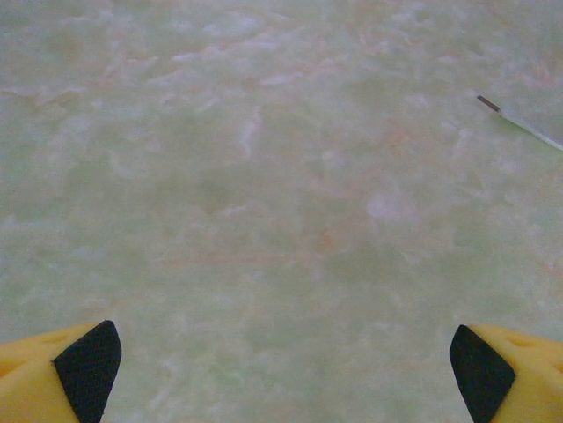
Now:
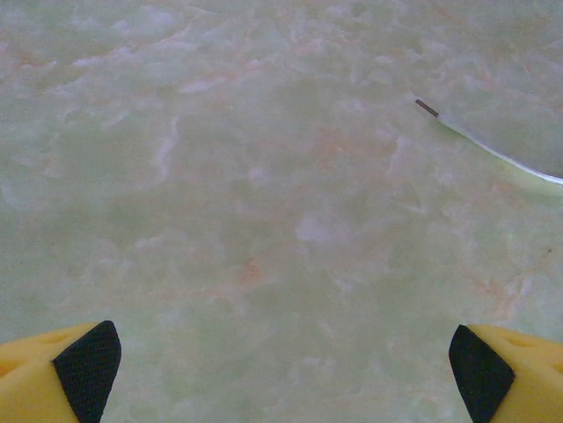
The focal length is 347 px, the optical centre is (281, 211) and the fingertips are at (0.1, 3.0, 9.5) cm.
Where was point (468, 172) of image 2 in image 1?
[529, 162]
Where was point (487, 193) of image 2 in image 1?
[549, 182]
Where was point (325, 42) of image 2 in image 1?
[392, 44]
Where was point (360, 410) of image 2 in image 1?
[428, 375]
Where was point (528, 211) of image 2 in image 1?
out of view
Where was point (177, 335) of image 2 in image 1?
[258, 293]
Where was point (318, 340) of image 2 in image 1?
[388, 307]
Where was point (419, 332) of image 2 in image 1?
[484, 307]
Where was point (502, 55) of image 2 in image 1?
[561, 58]
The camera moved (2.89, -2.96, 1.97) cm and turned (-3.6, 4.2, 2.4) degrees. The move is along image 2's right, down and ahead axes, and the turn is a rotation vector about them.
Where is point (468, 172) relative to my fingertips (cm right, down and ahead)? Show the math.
In image 1: (529, 162)
Lens distortion: small
With the camera's turn undone = (529, 162) rotated by (3.6, -4.2, -2.4) degrees = (492, 133)
Parallax in y = 133 − 172 = -39 px
Pixels from centre = 133 − 211 = -78 px
Depth = (focal length × move down − pixels from centre × move ahead) / parallax = (347 × (-2.96) − (-78) × 1.97) / (-39) = (-1027.12 − (-153.66)) / (-39) = -873.46 / (-39) = 22.4 cm
Right of the camera ≈ 12.2 cm
Down from the camera ≈ -2.5 cm
Offset = (right, down, depth) − fingertips = (12.2, -2.5, 22.4) − (0.1, 3.0, 9.5) = (12.1, -5.5, 12.9) cm
Would the fingertips close on that exact spot? no
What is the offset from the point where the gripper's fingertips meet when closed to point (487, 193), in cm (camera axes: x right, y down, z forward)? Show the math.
In image 1: (549, 182)
Lens distortion: small
With the camera's turn undone = (549, 182) rotated by (3.6, -4.2, -2.4) degrees = (511, 152)
Parallax in y = 152 − 193 = -41 px
Pixels from centre = 152 − 211 = -59 px
Depth = (focal length × move down − pixels from centre × move ahead) / parallax = (347 × (-2.96) − (-59) × 1.97) / (-41) = (-1027.12 − (-116.23)) / (-41) = -910.89 / (-41) = 22.2 cm
Right of the camera ≈ 13.3 cm
Down from the camera ≈ -1.2 cm
Offset = (right, down, depth) − fingertips = (13.3, -1.2, 22.2) − (0.1, 3.0, 9.5) = (13.2, -4.2, 12.7) cm
Would the fingertips close on that exact spot? no
